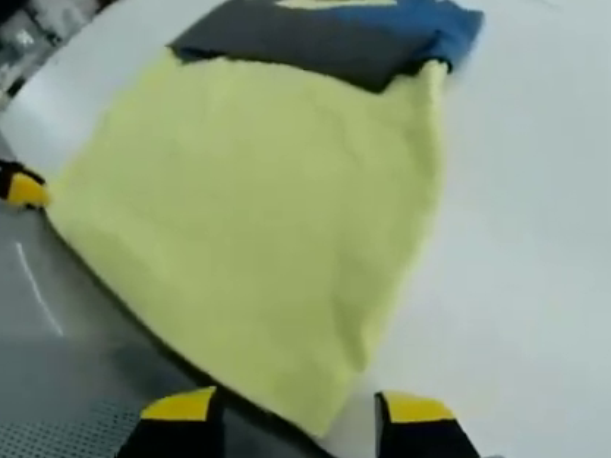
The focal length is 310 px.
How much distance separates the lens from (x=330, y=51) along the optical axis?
0.763 feet

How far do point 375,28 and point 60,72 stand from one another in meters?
0.903

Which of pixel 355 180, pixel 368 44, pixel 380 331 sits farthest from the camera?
pixel 368 44

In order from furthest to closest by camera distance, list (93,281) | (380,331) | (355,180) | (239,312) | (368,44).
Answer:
(368,44), (93,281), (355,180), (239,312), (380,331)

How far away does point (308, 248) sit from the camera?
15.4 cm

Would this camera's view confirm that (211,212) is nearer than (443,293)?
No

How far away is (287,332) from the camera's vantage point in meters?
0.135

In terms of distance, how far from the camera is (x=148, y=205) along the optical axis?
0.656 feet

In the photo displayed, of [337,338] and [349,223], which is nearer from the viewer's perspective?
[337,338]

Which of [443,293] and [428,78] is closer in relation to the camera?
[443,293]

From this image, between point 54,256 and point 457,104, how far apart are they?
1.134ft

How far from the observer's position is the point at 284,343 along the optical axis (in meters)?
0.133

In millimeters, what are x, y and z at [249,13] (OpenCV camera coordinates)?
(-68, -276, 322)

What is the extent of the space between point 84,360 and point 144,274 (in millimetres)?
81

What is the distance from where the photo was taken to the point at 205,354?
0.136m

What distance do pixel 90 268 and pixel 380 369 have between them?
21.3 cm

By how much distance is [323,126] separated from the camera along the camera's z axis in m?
0.193

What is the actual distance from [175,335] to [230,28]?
13.20 inches

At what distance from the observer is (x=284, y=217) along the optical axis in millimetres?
166

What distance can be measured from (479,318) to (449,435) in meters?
0.066

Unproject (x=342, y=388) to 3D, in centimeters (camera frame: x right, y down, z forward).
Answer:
(1.5, 6.4, 11.3)

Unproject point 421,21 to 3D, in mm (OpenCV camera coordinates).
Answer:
(109, -200, 232)

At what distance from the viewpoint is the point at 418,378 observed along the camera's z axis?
0.374ft
